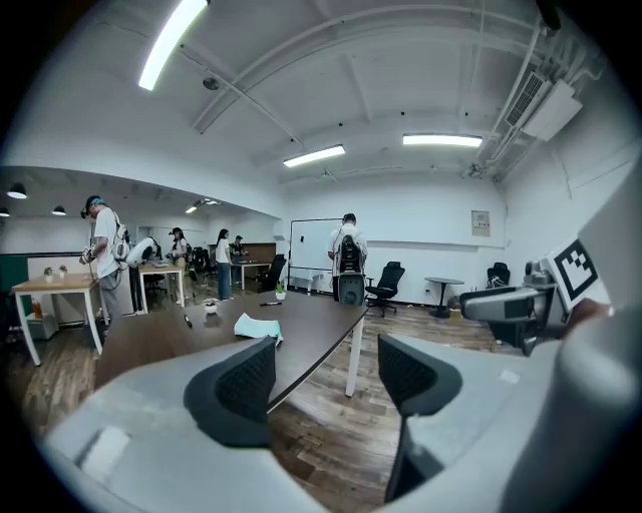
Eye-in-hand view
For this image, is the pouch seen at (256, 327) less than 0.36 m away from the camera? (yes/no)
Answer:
no
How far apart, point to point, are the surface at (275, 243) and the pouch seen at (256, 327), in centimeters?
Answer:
Measured in 3D, the distance from the surface at (275, 243) to the pouch seen at (256, 327) is 405.9 cm.
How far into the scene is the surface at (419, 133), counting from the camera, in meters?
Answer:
In this image, the depth of the surface at (419, 133) is roughly 1.498 m.
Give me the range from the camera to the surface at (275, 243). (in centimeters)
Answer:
The distance from the camera to the surface at (275, 243) is 435.5 cm.
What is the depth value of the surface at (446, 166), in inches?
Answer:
Measured from the camera, the surface at (446, 166) is 91.1 in away.
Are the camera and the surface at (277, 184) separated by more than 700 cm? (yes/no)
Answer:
no
